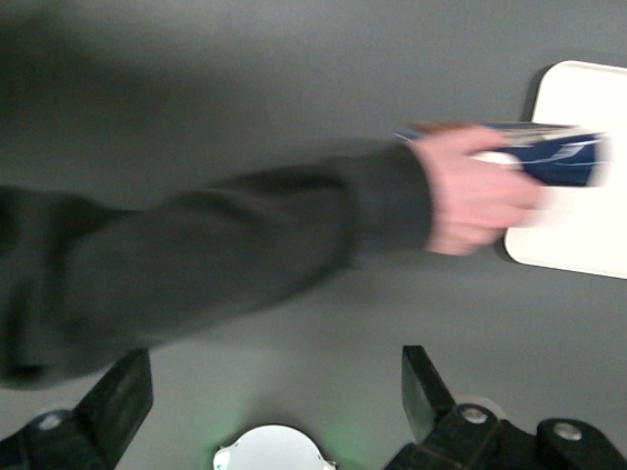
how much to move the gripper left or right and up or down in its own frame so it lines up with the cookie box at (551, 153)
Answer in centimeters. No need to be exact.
right 21 centimeters, up 7 centimeters
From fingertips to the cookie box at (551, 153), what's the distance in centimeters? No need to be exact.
30 centimeters
